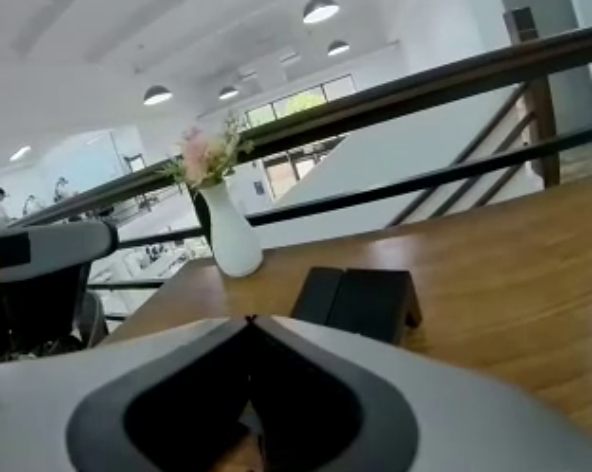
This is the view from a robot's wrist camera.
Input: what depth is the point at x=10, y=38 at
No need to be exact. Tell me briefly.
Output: 2.5 m or so.
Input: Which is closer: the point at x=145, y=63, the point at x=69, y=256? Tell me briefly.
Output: The point at x=69, y=256 is closest.
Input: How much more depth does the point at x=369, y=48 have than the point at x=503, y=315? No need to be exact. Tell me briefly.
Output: That's about 4.4 m.
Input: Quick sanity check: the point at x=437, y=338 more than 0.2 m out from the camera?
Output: yes
